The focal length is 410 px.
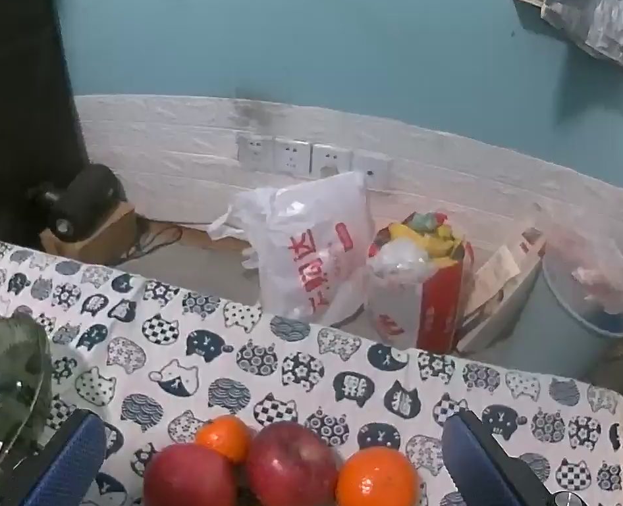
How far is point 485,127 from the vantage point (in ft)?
2.292

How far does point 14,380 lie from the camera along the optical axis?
335 mm

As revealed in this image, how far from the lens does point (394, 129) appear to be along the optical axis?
763 mm

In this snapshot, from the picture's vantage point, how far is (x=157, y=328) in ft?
1.293

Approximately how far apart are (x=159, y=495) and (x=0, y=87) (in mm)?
934

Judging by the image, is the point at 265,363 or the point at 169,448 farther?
the point at 265,363

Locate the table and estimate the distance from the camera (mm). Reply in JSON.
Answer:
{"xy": [523, 423], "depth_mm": 328}

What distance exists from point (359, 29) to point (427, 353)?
1.913 feet

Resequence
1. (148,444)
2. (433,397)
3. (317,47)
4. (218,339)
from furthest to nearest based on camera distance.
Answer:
(317,47) > (218,339) > (433,397) > (148,444)

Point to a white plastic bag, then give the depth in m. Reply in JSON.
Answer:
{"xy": [316, 255], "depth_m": 0.796}

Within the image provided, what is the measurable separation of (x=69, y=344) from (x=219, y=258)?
680 mm

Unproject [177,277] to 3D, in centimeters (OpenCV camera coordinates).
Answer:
(-34.1, 5.8, 99.6)

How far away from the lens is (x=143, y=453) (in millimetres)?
300

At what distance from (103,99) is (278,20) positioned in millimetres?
512

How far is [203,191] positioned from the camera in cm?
99.3

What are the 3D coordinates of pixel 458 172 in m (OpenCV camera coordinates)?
(0.295, -0.167, 0.768)

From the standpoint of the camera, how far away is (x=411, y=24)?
2.061 ft

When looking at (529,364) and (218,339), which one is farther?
(529,364)

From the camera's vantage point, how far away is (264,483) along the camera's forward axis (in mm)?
248
